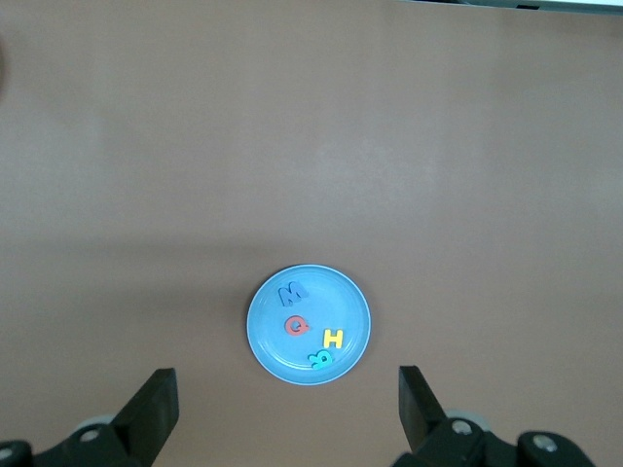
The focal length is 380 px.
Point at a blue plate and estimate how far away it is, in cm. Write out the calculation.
Location: (308, 321)
Opposite edges: (247, 324), (370, 324)
Size in pixels = 370 − 247 = 123 px
Physical size ≈ 19.6 cm
Depth = focal length × physical size / size in pixels = 380 × 19.6 / 123 = 60.6 cm
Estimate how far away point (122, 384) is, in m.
0.616
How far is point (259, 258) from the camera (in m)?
0.611
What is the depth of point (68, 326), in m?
0.605
